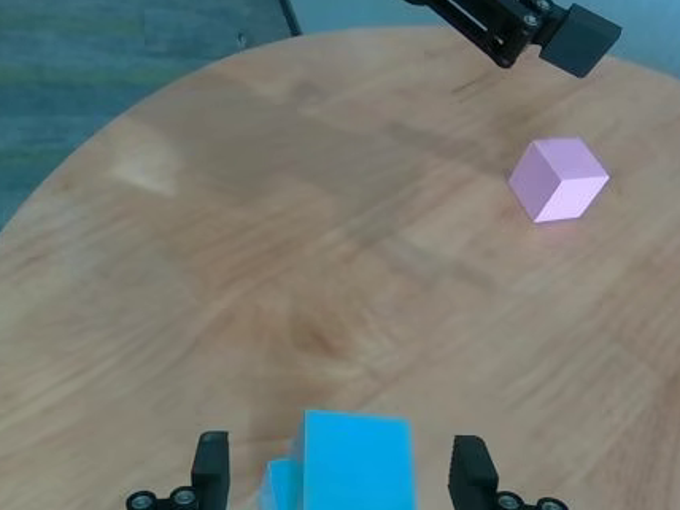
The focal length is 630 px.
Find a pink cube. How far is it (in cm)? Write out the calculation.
Location: (558, 178)
Edges: (522, 206), (590, 150)
Size in pixels = √((590 − 522)² + (206 − 150)²) = 88 px
Physical size ≈ 4.3 cm
Depth = focal length × physical size / size in pixels = 630 × 4.3 / 88 = 30.8 cm
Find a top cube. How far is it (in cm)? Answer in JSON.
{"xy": [358, 471], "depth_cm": 16.0}
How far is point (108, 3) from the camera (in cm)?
171.8
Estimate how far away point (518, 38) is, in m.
0.198
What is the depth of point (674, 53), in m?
0.590
